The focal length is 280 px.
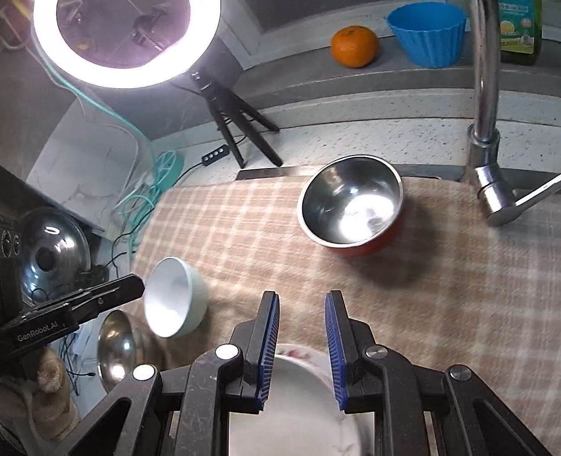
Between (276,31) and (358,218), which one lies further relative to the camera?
(276,31)

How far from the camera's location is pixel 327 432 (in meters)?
0.203

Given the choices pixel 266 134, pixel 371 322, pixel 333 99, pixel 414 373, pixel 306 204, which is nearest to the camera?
pixel 414 373

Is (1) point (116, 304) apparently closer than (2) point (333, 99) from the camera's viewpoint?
Yes

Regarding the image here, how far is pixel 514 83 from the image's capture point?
23.3cm

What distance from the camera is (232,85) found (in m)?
0.521

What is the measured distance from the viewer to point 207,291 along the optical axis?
380mm

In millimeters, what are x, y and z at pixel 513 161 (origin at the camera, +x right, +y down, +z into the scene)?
(305, -88, 261)

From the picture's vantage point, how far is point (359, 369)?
0.239 feet

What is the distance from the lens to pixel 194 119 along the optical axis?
589 millimetres

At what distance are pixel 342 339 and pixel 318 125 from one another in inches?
17.48

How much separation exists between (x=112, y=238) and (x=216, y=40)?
1.832ft

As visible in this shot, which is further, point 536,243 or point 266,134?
point 266,134

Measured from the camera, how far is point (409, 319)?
23.8 cm

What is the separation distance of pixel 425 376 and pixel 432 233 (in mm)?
231

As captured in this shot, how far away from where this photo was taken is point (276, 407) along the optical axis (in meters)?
0.244

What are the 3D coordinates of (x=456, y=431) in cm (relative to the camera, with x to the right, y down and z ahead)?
(4.1, 5.0, 4.3)

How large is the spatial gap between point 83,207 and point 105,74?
0.426 metres

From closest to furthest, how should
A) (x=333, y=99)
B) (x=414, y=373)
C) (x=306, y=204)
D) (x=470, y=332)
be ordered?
(x=414, y=373)
(x=470, y=332)
(x=306, y=204)
(x=333, y=99)

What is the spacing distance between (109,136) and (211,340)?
0.618 meters

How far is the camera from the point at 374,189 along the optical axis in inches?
11.42

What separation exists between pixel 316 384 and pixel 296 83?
431 millimetres

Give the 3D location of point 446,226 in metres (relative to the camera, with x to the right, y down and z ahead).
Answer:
(0.175, -0.002, 0.255)
